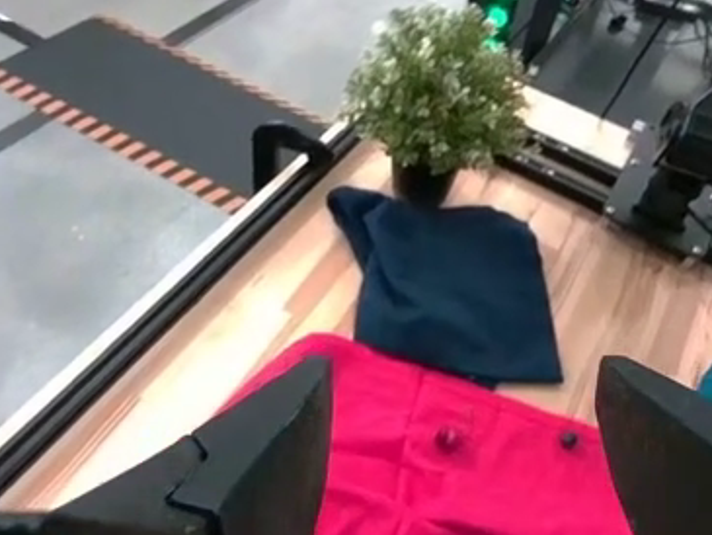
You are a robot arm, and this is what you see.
- For the surface at 644,114 and the surface at 32,254, which is farther from the camera?
= surface at 644,114
- Find the distance between the surface at 683,211 and the camera. Report lengths in m. Leave out the unit.
= 0.70
- How much further away from here is the surface at 79,219 than the surface at 642,147 (m)? Leave out the unit.
= 1.02
- what depth is the surface at 41,45 at
Report lengths in m. Leave out the unit.
= 2.30
- Give me the range from the camera to the surface at 205,96. Report lengths in m. Leave out the unit.
= 2.21
- What's the 3D distance the surface at 32,254 to the surface at 642,147 (m)? Leave out the unit.
= 1.53
